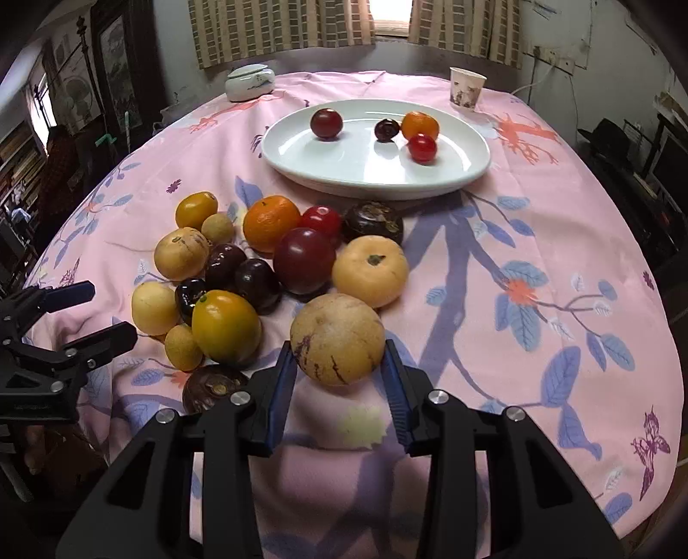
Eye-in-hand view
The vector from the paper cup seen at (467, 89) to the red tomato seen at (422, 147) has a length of 29.1 centimetres.
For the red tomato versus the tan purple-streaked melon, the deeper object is the red tomato.
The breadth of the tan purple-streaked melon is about 3.8 centimetres.
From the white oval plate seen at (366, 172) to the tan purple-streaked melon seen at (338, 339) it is 19.9 centimetres.
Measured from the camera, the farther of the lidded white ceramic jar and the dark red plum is the lidded white ceramic jar.
